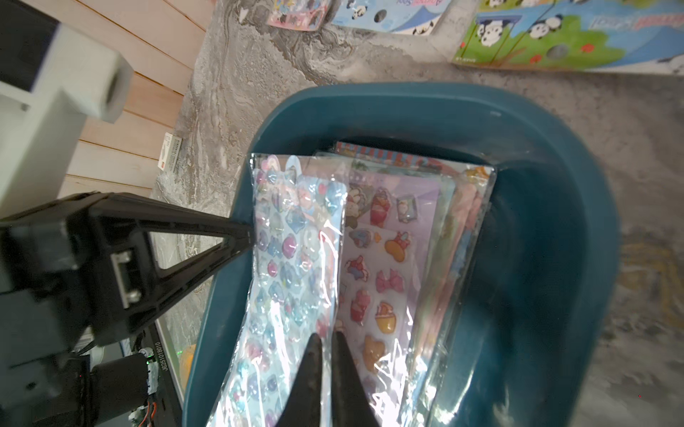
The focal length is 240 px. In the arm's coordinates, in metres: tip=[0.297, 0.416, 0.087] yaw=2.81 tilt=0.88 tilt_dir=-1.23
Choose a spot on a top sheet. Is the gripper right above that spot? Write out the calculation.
Top sheet: at (293, 258)
Spot straight below the gripper: (368, 329)
Offset right in the picture ≈ -0.034 m
Offset up in the picture ≈ 0.033 m
Picture right, in the arm's axes = (cos(yaw), sin(yaw)) = (cos(2.81), sin(2.81)) = (-0.946, 0.326)
Picture up, in the arm's axes = (-sin(yaw), cos(yaw)) = (-0.326, -0.946)
Move = offset right × picture right + offset up × picture up = -0.034 × (-0.946, 0.326) + 0.033 × (-0.326, -0.946) = (0.021, -0.042) m
Target = tip + move = (0.297, 0.416) + (0.021, -0.042) = (0.318, 0.374) m
Distance to move = √(0.021² + (-0.042)²) = 0.047 m
Lined up (within 0.02 m)? 0.047 ≥ 0.02, so no
